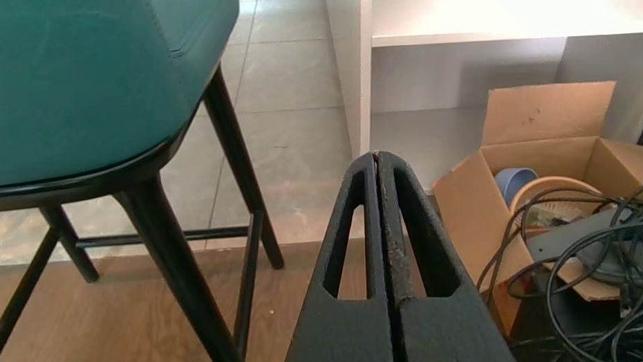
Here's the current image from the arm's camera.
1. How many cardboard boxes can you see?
One cardboard box.
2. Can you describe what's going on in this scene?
A black gripper points forward in the middle of the view, above a floor that is part wood-look and part pale tile. On the left is a stool with a teal seat and dark legs, and on the right an open cardboard box sits by a white shelving unit. Black cables are tangled in front of the box.
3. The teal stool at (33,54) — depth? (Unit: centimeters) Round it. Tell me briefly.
Seen from the camera, the teal stool at (33,54) lies at a depth of 26 centimeters.
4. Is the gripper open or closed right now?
The gripper looks closed, with its two black fingers pressed together.
